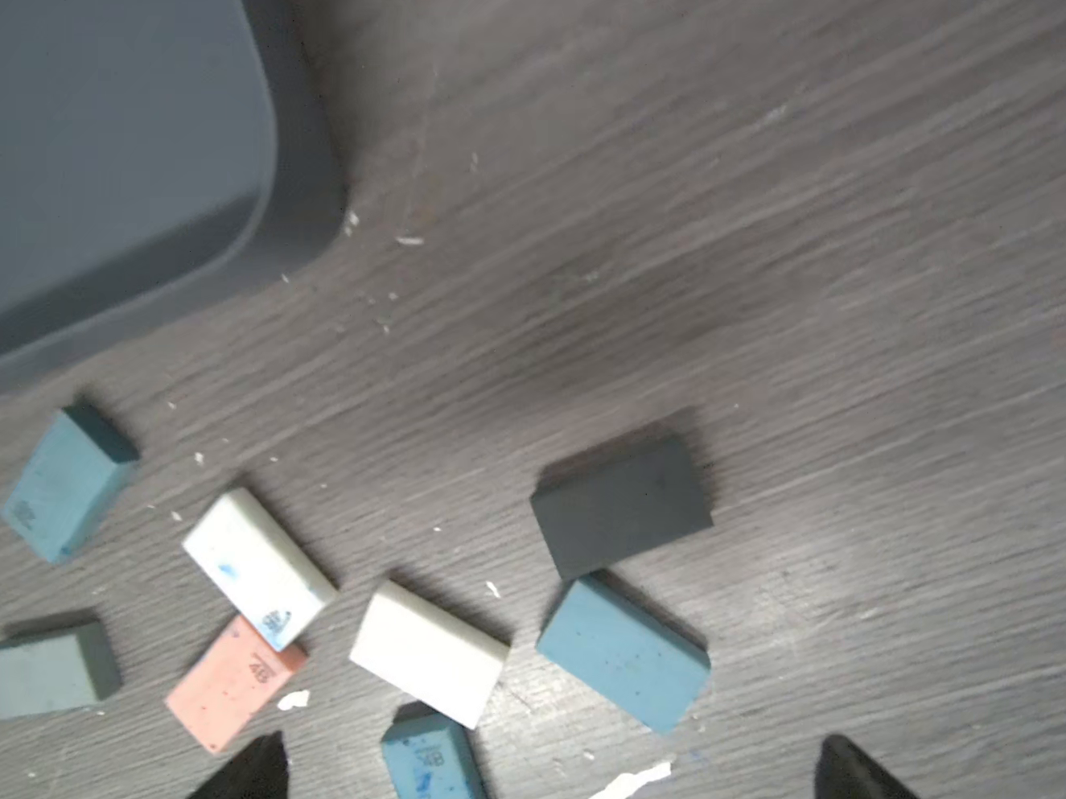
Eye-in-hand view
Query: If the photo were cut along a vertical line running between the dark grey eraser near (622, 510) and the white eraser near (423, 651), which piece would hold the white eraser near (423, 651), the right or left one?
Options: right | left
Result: left
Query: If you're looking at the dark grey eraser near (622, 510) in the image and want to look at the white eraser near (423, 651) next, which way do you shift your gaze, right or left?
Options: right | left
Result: left
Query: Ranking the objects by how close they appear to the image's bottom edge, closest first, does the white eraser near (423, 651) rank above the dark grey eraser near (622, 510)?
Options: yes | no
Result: yes
